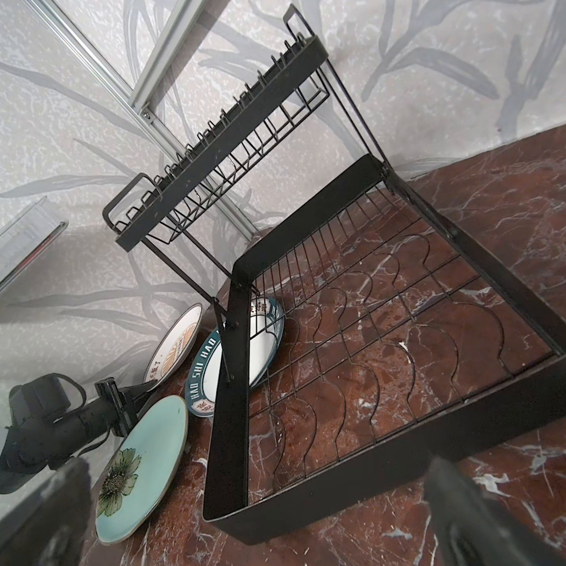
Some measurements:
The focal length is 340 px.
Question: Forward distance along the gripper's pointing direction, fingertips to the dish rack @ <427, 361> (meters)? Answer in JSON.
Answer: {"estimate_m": 0.185}

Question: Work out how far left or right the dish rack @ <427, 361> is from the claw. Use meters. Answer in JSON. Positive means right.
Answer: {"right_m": 0.156}

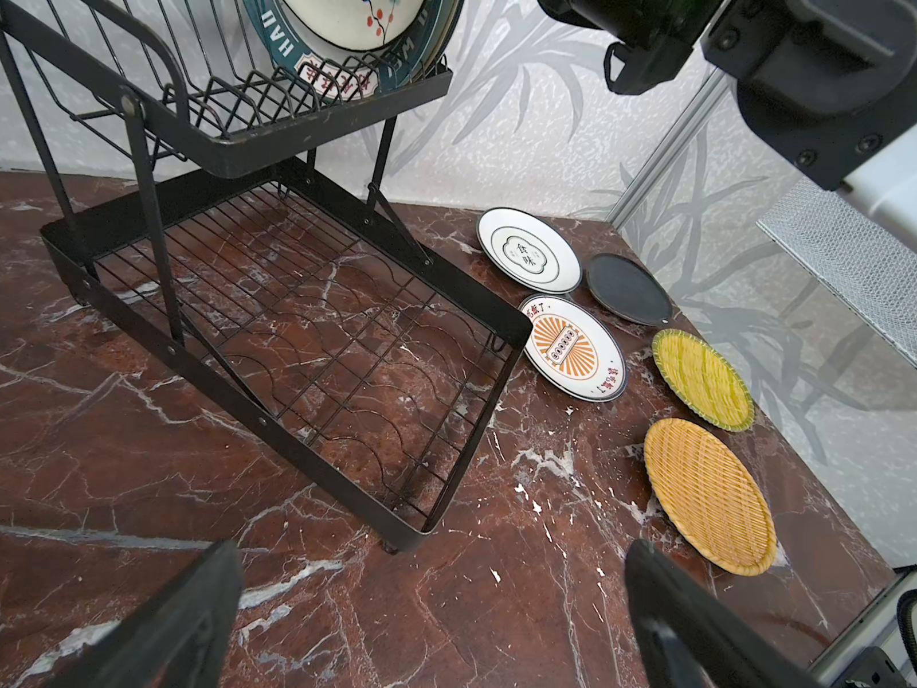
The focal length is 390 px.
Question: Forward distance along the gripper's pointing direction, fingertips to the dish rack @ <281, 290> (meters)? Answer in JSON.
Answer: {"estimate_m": 0.375}

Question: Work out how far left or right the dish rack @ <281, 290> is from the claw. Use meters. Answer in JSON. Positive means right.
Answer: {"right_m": -0.182}

